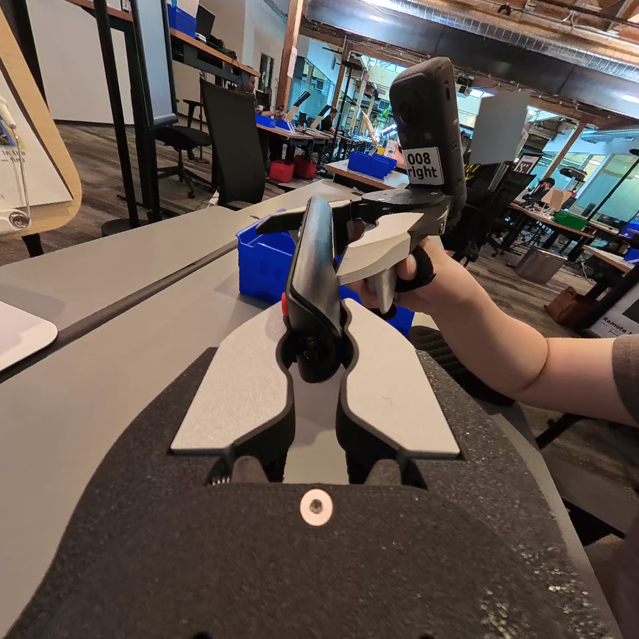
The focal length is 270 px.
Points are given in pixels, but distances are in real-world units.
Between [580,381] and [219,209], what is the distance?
0.82m

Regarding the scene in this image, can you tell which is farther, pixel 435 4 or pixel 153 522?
pixel 435 4

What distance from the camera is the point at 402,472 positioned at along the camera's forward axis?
0.210 ft

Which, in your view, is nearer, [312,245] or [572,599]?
[572,599]

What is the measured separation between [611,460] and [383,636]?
2.18 metres

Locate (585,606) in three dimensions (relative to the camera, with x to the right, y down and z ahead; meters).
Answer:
(0.042, 0.045, 0.043)

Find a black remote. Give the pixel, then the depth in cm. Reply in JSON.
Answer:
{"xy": [313, 294], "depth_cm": 9.6}

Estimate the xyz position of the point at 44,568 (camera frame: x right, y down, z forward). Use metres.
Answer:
(-0.171, 0.155, 0.167)

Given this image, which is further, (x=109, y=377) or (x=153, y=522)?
(x=109, y=377)

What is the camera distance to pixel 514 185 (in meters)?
1.72

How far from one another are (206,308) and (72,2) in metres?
2.56

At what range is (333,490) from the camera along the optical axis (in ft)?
0.17

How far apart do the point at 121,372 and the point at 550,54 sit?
21.444 feet

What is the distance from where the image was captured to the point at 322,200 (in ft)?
0.62

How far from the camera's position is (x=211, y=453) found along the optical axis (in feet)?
0.20

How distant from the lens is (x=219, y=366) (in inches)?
3.37

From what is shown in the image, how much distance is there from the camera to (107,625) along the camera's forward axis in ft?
0.12

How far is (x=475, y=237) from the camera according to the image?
1883 mm
